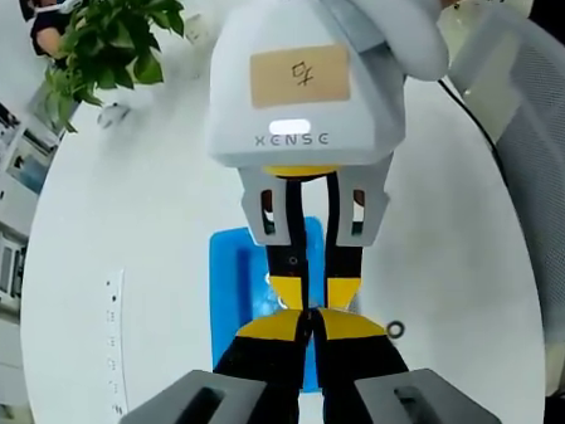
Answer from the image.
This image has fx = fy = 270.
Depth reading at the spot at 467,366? About 0.193 meters
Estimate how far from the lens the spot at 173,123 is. About 0.482 meters
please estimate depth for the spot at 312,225 About 0.262 meters
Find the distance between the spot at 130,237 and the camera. About 0.402 meters
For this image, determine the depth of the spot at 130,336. About 0.329 meters
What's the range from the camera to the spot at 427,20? About 0.048 meters
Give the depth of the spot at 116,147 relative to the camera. About 0.531 meters
